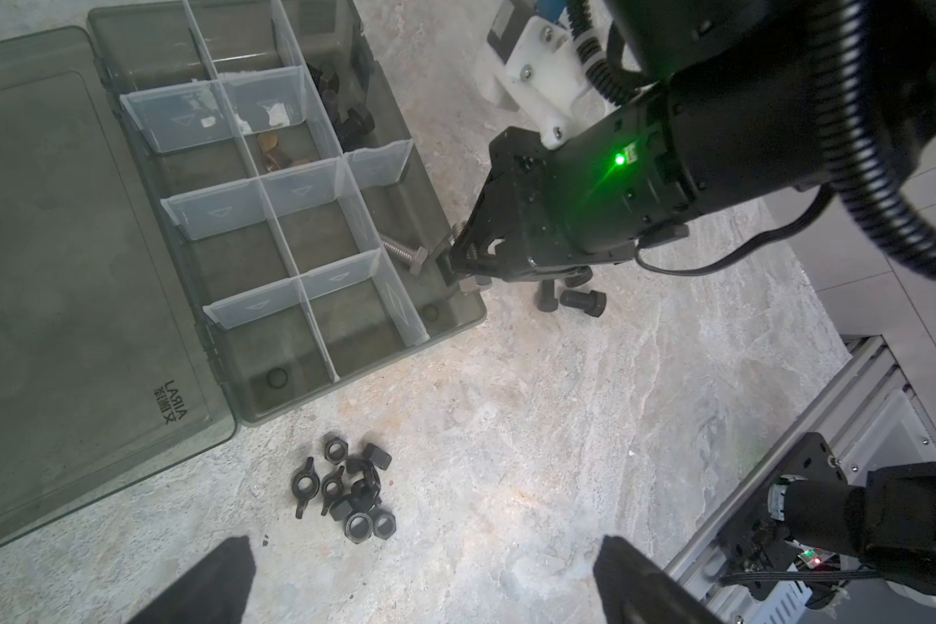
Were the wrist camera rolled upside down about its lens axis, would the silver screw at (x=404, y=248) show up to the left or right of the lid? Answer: left
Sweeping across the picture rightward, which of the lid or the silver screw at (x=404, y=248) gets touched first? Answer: the lid
